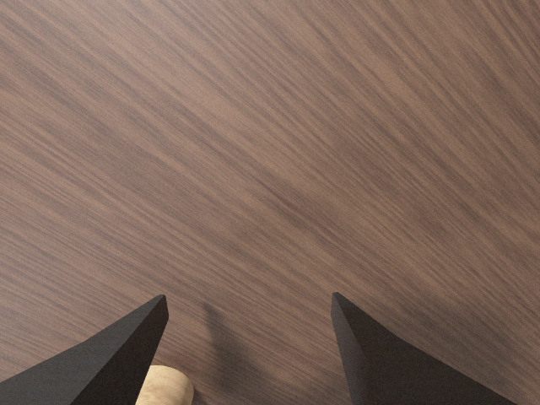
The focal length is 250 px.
Which is closer: the spot at x=380, y=57, the spot at x=483, y=205?
=> spot at x=380, y=57
Are the camera and the spot at x=470, y=148 less than 30 centimeters apart? Return a boolean.
=> True
Need depth of the spot at x=47, y=217 from the camera. Answer in cm. Digits only.
=> 11.8
How much distance separates the camera from the spot at x=510, y=220 in cm? Digits only.
=> 12.6
Where along the depth axis is the spot at x=315, y=23, counting from the camera in cm? Digits only.
=> 9.7
What's the camera's distance to the spot at x=143, y=143 in cm? Digits only.
=> 10.9
